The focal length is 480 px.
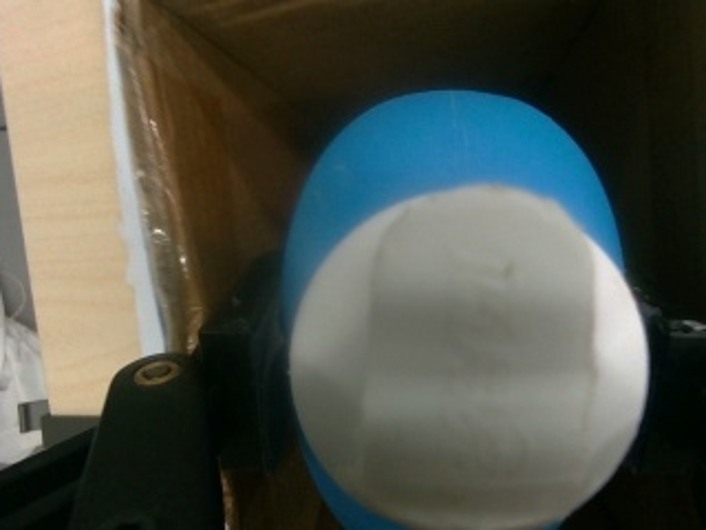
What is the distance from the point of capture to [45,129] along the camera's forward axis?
303 millimetres

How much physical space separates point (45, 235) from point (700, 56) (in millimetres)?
340

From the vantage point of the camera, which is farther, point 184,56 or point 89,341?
point 89,341

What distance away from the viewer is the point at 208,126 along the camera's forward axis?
0.358 ft

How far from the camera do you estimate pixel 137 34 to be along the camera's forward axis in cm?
8.5

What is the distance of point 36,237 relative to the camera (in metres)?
0.31

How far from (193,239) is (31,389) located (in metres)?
1.20

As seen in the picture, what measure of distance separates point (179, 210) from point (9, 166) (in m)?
1.25

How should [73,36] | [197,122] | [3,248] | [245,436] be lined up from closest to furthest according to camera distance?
1. [245,436]
2. [197,122]
3. [73,36]
4. [3,248]

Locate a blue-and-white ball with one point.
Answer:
[462, 332]

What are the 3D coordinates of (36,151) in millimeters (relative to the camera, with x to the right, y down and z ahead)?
(-192, -69, 306)

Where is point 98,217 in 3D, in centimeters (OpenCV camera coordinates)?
(-15.2, -2.9, 29.9)

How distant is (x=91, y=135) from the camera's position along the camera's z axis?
29.6 centimetres

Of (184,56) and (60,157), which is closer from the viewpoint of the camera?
(184,56)

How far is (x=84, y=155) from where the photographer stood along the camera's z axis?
29.8 cm

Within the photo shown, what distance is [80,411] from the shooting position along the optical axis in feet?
1.03

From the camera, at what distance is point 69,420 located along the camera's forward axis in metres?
0.32

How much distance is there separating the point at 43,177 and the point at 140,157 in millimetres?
266
